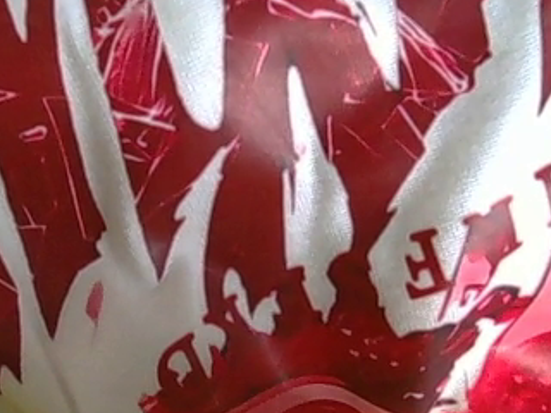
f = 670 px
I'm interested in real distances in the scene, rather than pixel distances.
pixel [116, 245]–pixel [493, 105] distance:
1.8 inches
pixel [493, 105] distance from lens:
3.1 inches
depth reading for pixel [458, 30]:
3.1 inches
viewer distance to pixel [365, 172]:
3.0 inches
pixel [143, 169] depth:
2.7 inches
